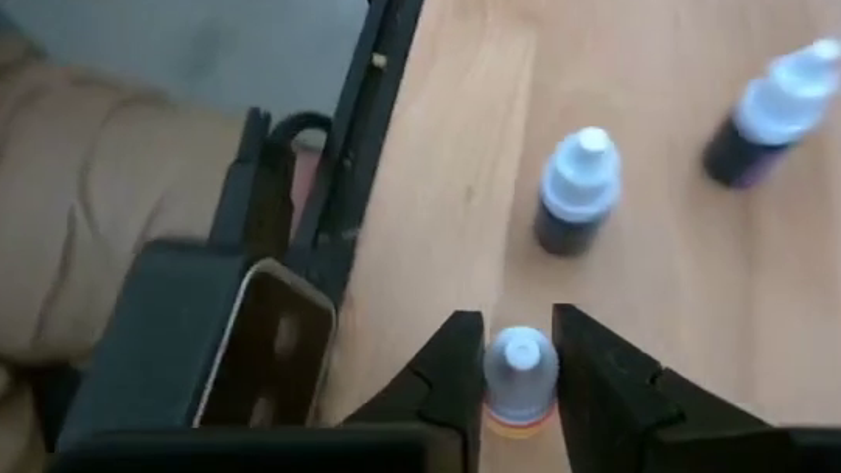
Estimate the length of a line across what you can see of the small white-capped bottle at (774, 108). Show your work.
True span ≈ 1.9 cm
Edges: (750, 82), (802, 138)
Span in the image = √((802 − 750)² + (138 − 82)²) = 76 px
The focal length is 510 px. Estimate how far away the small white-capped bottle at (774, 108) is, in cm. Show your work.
Distance from the camera = focal length × true span / span in the image = 510 × 1.9 / 76 = 12.8 cm
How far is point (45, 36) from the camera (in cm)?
118.0
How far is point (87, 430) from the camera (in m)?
0.084
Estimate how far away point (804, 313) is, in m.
0.136
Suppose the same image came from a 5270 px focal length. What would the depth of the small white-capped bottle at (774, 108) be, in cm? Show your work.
Distance from the camera = focal length × true span / span in the image = 5270 × 1.9 / 76 = 131.8 cm
